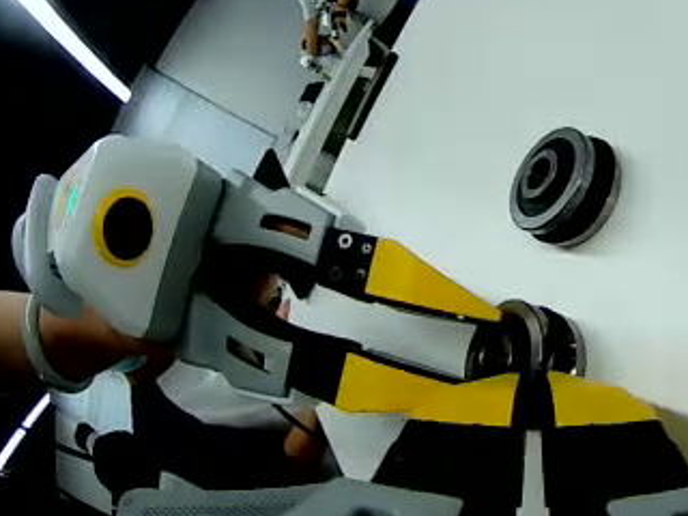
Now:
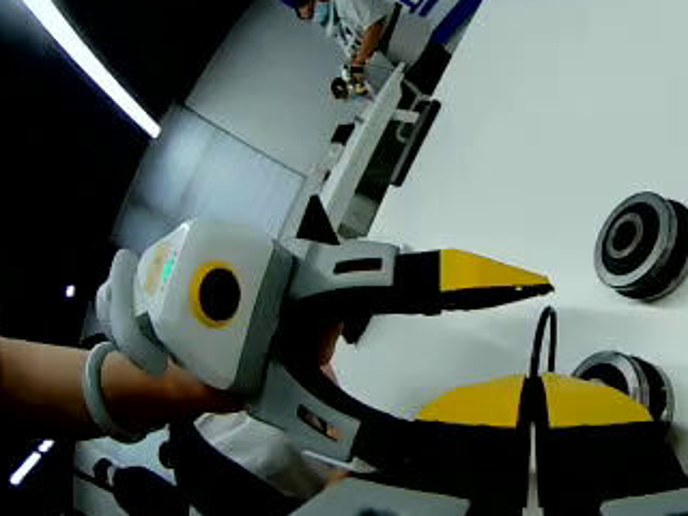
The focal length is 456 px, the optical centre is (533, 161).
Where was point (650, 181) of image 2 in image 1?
[578, 121]
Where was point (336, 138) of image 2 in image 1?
[305, 97]
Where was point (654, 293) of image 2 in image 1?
[569, 238]
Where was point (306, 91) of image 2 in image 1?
[276, 51]
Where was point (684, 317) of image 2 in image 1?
[600, 265]
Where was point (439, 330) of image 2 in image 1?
hidden
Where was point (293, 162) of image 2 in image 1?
[263, 122]
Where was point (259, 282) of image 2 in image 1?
[177, 215]
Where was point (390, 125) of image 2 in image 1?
[357, 83]
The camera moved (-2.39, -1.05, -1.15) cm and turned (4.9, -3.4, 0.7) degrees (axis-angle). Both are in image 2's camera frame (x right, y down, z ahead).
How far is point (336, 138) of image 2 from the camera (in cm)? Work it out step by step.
Match in image 1: (305, 97)
Lens distortion: too large to triangulate
Depth by eye: about 314.0 cm
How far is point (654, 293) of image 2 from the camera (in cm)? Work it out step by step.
Match in image 1: (569, 238)
Lens distortion: too large to triangulate
Depth by eye: about 16.8 cm
